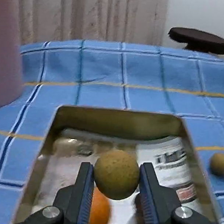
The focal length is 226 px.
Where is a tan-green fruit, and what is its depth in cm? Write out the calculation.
Location: (116, 179)
Edge pixels: (93, 174), (139, 174)
Size in pixels = 139 - 93 = 46 px
Physical size ≈ 2.3 cm
Depth = focal length * physical size / size in pixels = 226 * 2.3 / 46 = 11.3 cm
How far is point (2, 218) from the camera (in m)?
0.168
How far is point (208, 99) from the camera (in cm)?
40.0
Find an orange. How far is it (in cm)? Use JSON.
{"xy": [98, 212], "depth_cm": 15.7}
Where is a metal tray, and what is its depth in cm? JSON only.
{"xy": [119, 117], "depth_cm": 26.6}
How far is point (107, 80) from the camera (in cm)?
40.9
